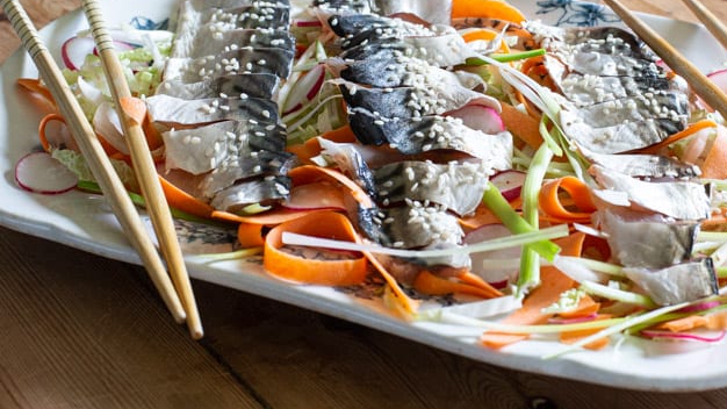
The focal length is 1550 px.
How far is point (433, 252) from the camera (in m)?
0.653
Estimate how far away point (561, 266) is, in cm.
65.4
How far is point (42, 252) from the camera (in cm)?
73.5
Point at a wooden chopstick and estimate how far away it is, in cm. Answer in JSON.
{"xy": [136, 144], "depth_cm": 69.6}
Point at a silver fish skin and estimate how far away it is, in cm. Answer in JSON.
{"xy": [432, 136], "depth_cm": 70.3}
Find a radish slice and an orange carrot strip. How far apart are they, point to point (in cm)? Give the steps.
Radish slice: at (492, 259), depth ≈ 66.8 cm
Orange carrot strip: at (312, 264), depth ≈ 65.2 cm
Offset in the image plane ≈ 7.7 cm
Depth offset = 66.8 - 65.2 = 1.6 cm
Straight-line distance = √(offset in the image plane² + depth offset²) = √(7.7² + 1.6²) = 7.9 cm
